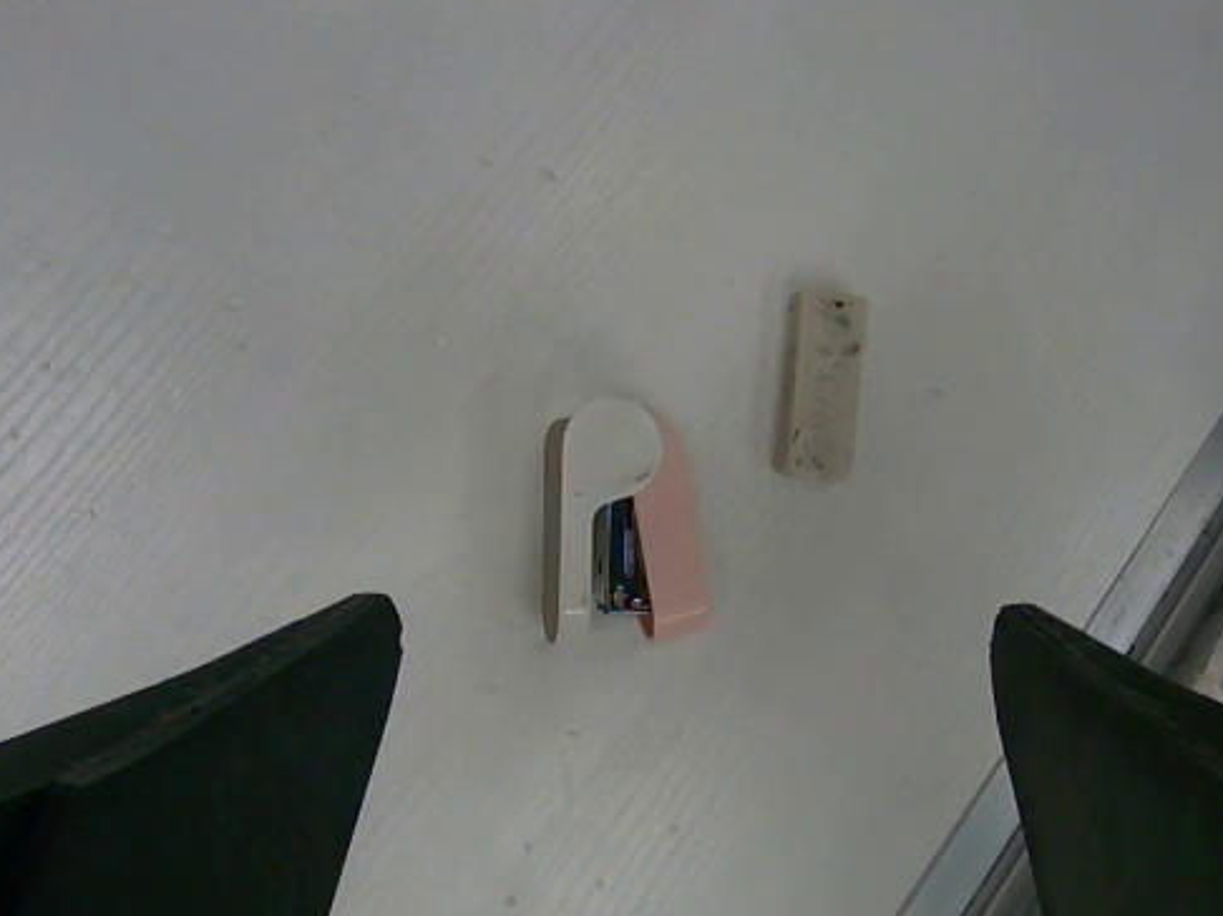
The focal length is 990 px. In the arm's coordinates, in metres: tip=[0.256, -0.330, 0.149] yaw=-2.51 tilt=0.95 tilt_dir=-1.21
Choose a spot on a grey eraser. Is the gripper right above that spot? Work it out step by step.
Grey eraser: at (816, 444)
Where the gripper would land: (562, 585)
Gap right in the image ~ 0.074 m
Gap up in the image ~ 0.039 m
Image right, in the arm's axes = (cos(yaw), sin(yaw)) = (cos(-2.51), sin(-2.51)) = (-0.807, -0.590)
Image up, in the arm's axes = (-sin(yaw), cos(yaw)) = (0.590, -0.807)
Move = gap right * image right + gap up * image up = 0.074 * (-0.807, -0.590) + 0.039 * (0.590, -0.807) = (-0.037, -0.075) m
New position = tip + move = (0.256, -0.330) + (-0.037, -0.075) = (0.219, -0.405) m
Distance to move = sqrt((-0.037)**2 + (-0.075)**2) = 0.084 m
Lined up (within 0.02 m)? 0.084 >= 0.02, so no
